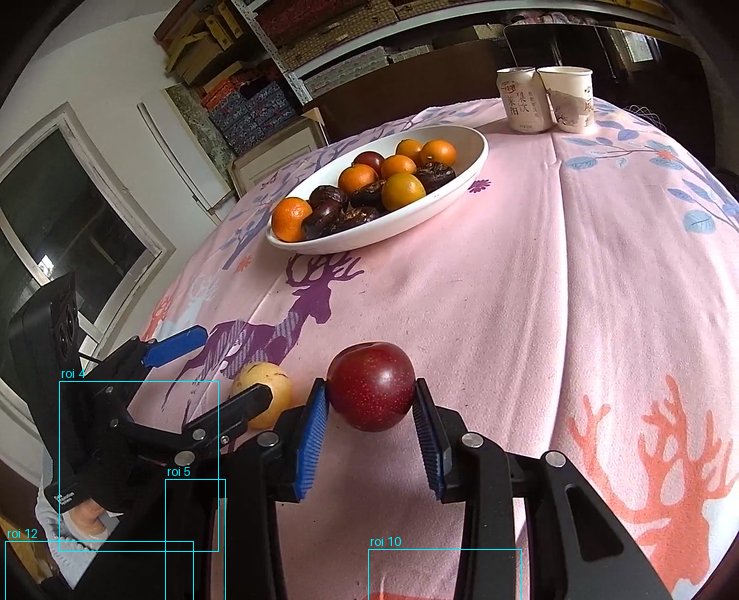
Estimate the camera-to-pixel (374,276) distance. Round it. The distance from the camera to pixel (374,276) is 22 cm.
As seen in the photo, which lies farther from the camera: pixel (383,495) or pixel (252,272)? In terms of distance to the camera, between pixel (383,495) and pixel (252,272) the larger belongs to pixel (252,272).
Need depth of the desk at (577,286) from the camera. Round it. The distance between the lens and the desk at (577,286) is 13 cm.
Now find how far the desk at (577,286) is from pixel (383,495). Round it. The estimated distance from the desk at (577,286) to pixel (383,495) is 15 cm.
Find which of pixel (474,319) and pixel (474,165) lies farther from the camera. In this photo, of pixel (474,319) and pixel (474,165), the more distant one is pixel (474,165).
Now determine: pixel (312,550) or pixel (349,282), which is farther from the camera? Comparing pixel (312,550) with pixel (349,282), the object at greater depth is pixel (349,282).
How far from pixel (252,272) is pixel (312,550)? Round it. Measured point to point, pixel (312,550) and pixel (252,272) are 30 cm apart.
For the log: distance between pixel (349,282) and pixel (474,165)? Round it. The distance separating pixel (349,282) and pixel (474,165) is roughly 14 cm.
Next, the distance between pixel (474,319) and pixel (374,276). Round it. Pixel (474,319) and pixel (374,276) are 9 cm apart.
